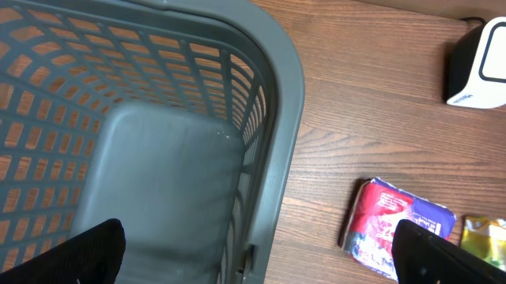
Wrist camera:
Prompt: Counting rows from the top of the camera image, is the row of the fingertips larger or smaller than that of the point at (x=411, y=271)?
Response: smaller

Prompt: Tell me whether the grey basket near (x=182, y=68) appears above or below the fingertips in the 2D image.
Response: above

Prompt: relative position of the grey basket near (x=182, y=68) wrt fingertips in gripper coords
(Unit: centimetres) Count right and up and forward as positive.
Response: (-7.2, 2.6, 19.3)

